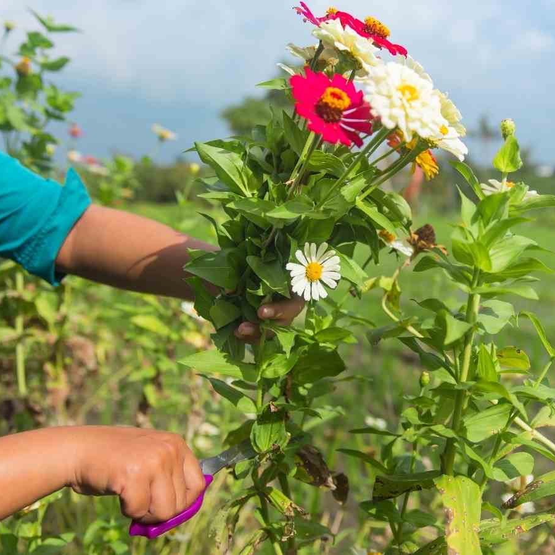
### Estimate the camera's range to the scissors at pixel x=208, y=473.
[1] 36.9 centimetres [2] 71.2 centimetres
2

